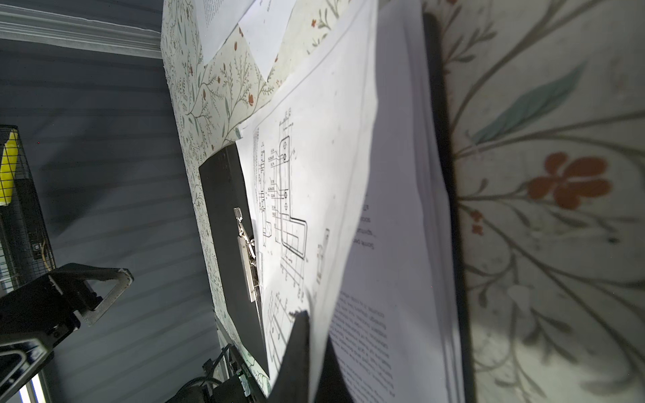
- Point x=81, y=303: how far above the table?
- 171 millimetres.
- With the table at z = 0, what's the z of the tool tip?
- 53 millimetres.
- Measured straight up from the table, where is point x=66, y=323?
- 188 millimetres.
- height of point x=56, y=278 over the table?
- 185 millimetres.
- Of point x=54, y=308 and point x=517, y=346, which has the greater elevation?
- Point x=54, y=308.
